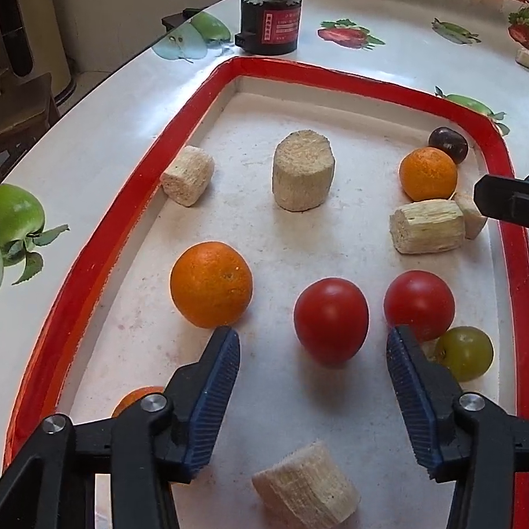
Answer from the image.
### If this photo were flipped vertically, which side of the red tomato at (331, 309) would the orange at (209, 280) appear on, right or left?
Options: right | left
left

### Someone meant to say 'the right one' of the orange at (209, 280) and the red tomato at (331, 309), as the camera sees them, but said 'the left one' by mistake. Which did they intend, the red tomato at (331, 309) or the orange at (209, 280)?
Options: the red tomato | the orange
the red tomato

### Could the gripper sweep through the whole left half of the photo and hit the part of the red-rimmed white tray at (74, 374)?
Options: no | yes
yes

